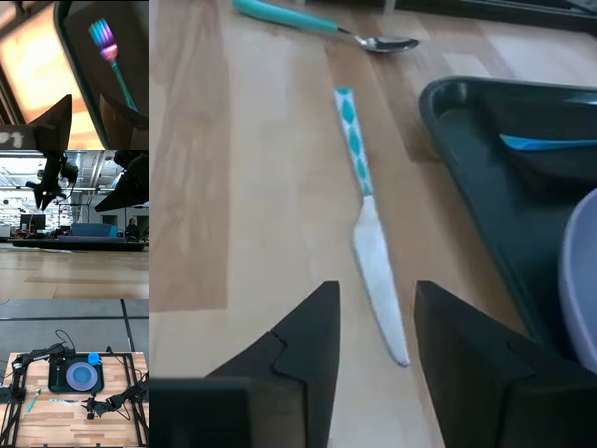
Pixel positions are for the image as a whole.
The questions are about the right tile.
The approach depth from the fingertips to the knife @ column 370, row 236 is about 12.9 centimetres.
